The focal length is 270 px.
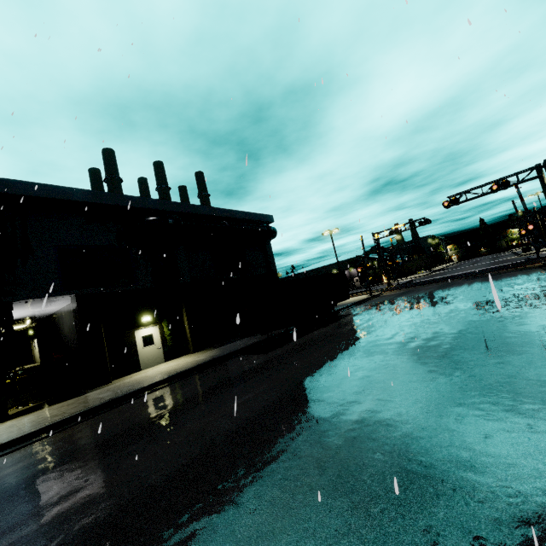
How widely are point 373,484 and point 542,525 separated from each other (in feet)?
5.52

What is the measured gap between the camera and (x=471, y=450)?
3910 mm

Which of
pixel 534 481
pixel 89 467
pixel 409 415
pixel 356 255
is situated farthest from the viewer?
pixel 356 255

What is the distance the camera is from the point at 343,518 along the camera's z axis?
3.27 m

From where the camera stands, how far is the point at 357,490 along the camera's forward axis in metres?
3.64

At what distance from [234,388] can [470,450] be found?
23.2 feet

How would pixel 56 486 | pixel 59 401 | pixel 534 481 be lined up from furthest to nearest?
pixel 59 401
pixel 56 486
pixel 534 481

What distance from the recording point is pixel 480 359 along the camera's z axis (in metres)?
7.05

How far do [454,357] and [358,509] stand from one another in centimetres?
586

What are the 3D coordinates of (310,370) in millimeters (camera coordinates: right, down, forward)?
(1289, 3394, 9484)

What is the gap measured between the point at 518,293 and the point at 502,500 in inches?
624

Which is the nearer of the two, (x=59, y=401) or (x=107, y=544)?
(x=107, y=544)

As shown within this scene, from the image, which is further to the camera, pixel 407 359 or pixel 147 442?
pixel 407 359

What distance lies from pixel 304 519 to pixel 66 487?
5.10 metres

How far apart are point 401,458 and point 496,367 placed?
13.5 feet

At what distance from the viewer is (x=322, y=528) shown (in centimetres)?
320

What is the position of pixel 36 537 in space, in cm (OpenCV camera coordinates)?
(-361, 404, 417)

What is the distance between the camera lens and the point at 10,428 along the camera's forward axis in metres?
9.89

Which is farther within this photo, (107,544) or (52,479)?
(52,479)

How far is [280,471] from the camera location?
14.5ft

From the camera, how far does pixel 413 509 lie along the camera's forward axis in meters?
3.17

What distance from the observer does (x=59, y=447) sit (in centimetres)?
769

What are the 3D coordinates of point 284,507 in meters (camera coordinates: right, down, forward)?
(0.15, 3.13, 3.65)
